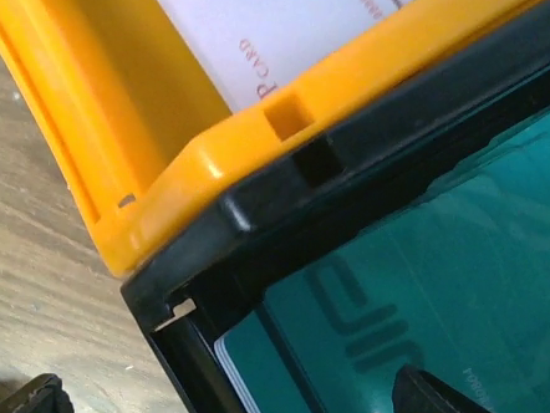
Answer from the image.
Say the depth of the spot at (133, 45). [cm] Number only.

16.3

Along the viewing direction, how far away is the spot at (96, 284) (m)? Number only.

0.161

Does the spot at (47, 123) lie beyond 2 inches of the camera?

Yes

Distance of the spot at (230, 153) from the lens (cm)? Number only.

8.3

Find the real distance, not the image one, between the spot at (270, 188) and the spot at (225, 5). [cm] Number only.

9.6

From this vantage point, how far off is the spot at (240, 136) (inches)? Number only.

3.3

